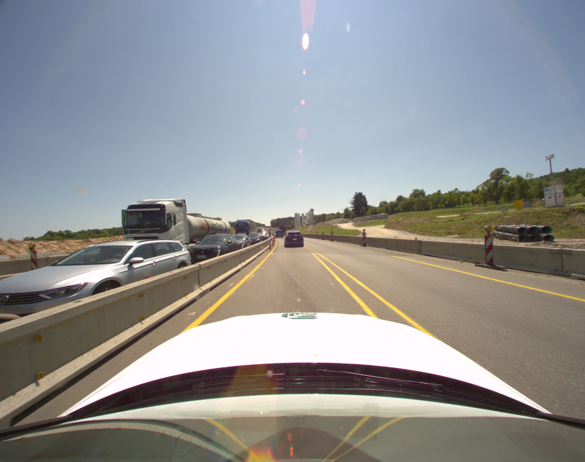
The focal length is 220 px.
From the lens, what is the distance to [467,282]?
5.92 metres

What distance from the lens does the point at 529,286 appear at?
532 cm

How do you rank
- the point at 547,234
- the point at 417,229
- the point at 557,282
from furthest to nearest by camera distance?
the point at 417,229
the point at 547,234
the point at 557,282

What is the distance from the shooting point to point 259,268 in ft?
31.2

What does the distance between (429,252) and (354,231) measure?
43.0 m

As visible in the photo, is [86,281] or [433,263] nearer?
[86,281]

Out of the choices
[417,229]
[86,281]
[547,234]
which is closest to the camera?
[86,281]

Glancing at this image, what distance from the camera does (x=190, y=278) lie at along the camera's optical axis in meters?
5.00

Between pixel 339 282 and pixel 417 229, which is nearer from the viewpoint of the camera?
pixel 339 282

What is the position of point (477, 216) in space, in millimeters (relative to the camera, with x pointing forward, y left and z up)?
(36664, -30351, 2101)

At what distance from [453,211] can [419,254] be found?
74.9 m

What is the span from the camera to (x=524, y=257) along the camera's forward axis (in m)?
7.15

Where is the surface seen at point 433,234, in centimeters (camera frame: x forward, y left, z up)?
(3364, -2109, -80)

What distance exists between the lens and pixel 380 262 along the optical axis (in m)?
9.99

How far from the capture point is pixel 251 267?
381 inches

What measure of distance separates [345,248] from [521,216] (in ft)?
84.1

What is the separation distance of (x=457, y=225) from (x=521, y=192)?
199 ft

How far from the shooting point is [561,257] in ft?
20.5

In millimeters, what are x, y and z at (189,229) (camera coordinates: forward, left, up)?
(14844, 7275, 9)

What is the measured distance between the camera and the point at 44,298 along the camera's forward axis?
3593 mm

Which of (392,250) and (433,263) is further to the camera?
(392,250)

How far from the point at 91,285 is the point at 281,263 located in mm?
7434

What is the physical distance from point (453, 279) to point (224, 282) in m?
6.84
